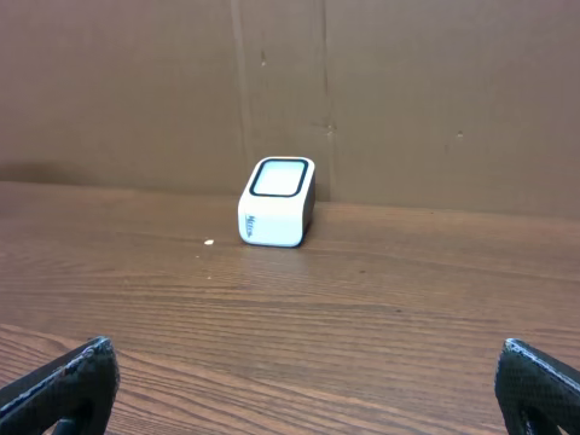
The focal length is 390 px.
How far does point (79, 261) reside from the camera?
538 millimetres

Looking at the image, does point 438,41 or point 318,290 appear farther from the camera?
point 438,41

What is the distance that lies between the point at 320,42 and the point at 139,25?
0.313 meters

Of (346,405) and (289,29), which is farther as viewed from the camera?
(289,29)

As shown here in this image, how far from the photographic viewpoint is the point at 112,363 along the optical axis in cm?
9.7

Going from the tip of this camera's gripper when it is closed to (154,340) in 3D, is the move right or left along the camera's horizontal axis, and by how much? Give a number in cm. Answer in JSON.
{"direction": "left", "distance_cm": 13.4}

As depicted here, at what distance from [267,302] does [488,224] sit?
0.340 meters

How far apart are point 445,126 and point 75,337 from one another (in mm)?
529

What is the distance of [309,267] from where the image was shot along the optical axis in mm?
481

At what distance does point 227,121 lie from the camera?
0.671 metres

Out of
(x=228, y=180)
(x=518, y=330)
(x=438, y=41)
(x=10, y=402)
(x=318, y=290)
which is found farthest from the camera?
(x=228, y=180)

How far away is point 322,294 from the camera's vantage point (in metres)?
0.430

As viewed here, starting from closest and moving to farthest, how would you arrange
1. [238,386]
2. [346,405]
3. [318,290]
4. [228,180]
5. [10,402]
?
[10,402], [346,405], [238,386], [318,290], [228,180]

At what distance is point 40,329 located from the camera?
412 mm

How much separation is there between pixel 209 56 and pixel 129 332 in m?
0.443

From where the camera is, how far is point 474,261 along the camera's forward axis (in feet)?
1.523

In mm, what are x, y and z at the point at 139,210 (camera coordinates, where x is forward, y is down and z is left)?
(685, -11, 259)

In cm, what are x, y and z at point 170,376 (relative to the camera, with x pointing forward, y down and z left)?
(33.9, 13.6, 10.2)

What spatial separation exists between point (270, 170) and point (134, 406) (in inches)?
13.58

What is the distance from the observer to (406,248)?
0.503 metres

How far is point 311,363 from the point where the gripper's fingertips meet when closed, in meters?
0.262

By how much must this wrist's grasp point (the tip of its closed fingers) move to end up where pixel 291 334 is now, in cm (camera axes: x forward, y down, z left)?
(28.0, 7.7, 0.1)

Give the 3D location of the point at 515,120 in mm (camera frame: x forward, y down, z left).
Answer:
(520, -133, -308)

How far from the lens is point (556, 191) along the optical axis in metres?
0.539

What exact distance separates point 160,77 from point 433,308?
0.575m

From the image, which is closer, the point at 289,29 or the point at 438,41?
the point at 438,41

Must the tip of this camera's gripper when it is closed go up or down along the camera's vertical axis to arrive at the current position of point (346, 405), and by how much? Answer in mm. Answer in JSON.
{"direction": "down", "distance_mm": 110}
